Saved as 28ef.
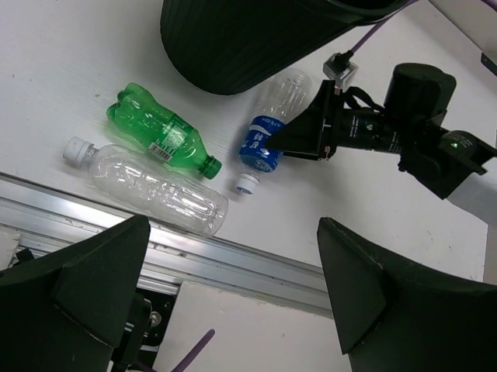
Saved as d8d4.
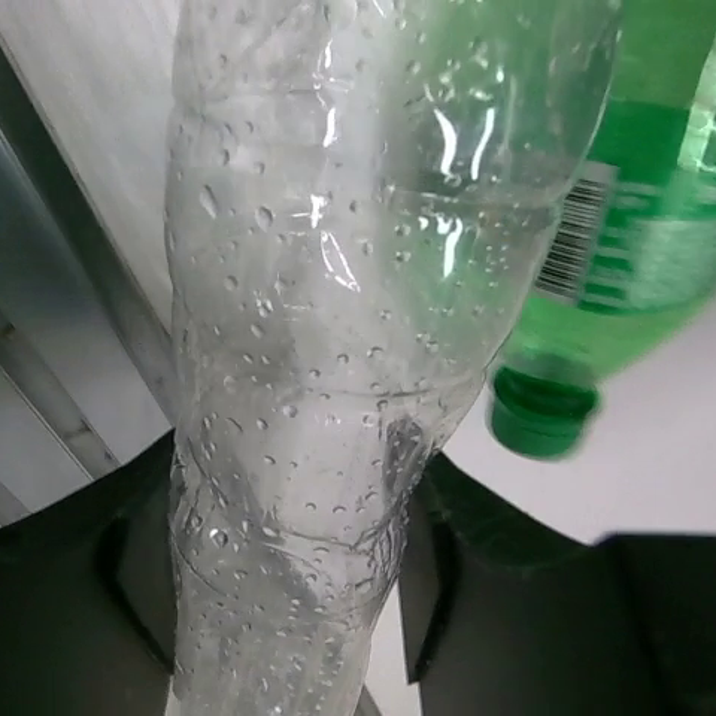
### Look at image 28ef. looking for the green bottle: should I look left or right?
Left.

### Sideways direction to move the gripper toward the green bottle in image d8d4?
Right.

